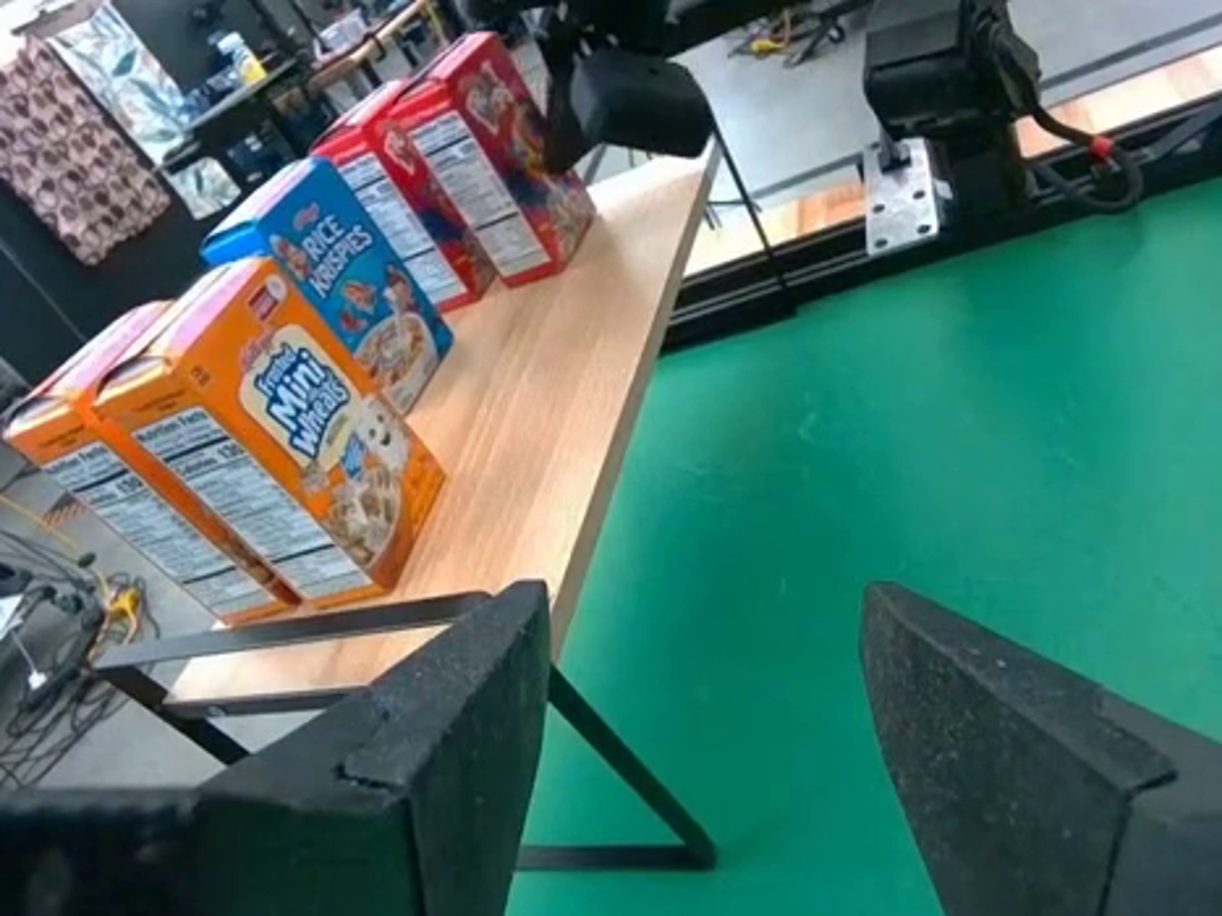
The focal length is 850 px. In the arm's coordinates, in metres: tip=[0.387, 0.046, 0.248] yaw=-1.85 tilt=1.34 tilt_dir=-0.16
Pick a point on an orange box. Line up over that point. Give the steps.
Orange box: at (79, 448)
Where the gripper would land: below the picture
Error right in the picture ≈ -0.231 m
Error up in the picture ≈ 0.177 m
Picture right, in the arm's axes = (cos(yaw), sin(yaw)) = (cos(-1.85), sin(-1.85)) = (-0.276, -0.961)
Picture up, in the arm's axes = (-sin(yaw), cos(yaw)) = (0.961, -0.276)
Move = error right × picture right + error up × picture up = -0.231 × (-0.276, -0.961) + 0.177 × (0.961, -0.276) = (0.234, 0.173) m
Target = tip + move = (0.387, 0.046) + (0.234, 0.173) = (0.621, 0.219) m
Length of the move = √(0.234² + 0.173²) = 0.291 m
Lined up before moving (within 0.02 m)? 0.291 ≥ 0.02, so no
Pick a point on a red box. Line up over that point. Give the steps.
Red box: at (365, 145)
Where the gripper would land: below the picture
Error right in the picture ≈ -0.161 m
Error up in the picture ≈ 0.408 m
Picture right, in the arm's axes = (cos(yaw), sin(yaw)) = (cos(-1.85), sin(-1.85)) = (-0.276, -0.961)
Picture up, in the arm's axes = (-sin(yaw), cos(yaw)) = (0.961, -0.276)
Move = error right × picture right + error up × picture up = -0.161 × (-0.276, -0.961) + 0.408 × (0.961, -0.276) = (0.437, 0.042) m
Target = tip + move = (0.387, 0.046) + (0.437, 0.042) = (0.824, 0.088) m
Length of the move = √(0.437² + 0.042²) = 0.439 m
Lined up before moving (within 0.02 m)? 0.439 ≥ 0.02, so no
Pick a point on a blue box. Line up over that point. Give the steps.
Blue box: at (299, 223)
Where the gripper would land: below the picture
Error right in the picture ≈ -0.181 m
Error up in the picture ≈ 0.327 m
Picture right, in the arm's axes = (cos(yaw), sin(yaw)) = (cos(-1.85), sin(-1.85)) = (-0.276, -0.961)
Picture up, in the arm's axes = (-sin(yaw), cos(yaw)) = (0.961, -0.276)
Move = error right × picture right + error up × picture up = -0.181 × (-0.276, -0.961) + 0.327 × (0.961, -0.276) = (0.364, 0.084) m
Target = tip + move = (0.387, 0.046) + (0.364, 0.084) = (0.751, 0.130) m
Length of the move = √(0.364² + 0.084²) = 0.374 m
Lined up before moving (within 0.02 m)? 0.374 ≥ 0.02, so no
